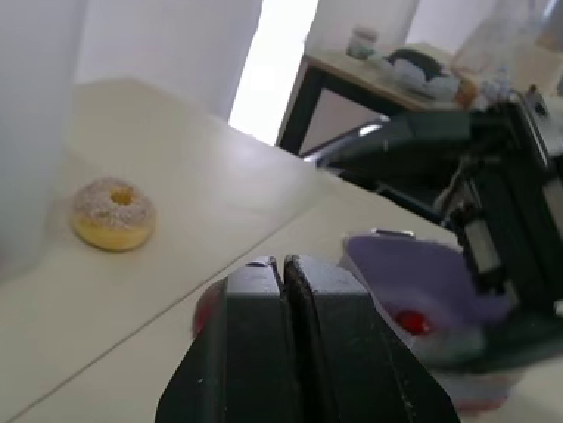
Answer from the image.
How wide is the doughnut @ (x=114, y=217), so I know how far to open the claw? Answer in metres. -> Around 0.073 m
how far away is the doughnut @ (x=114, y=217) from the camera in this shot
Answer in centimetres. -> Around 49.3 cm
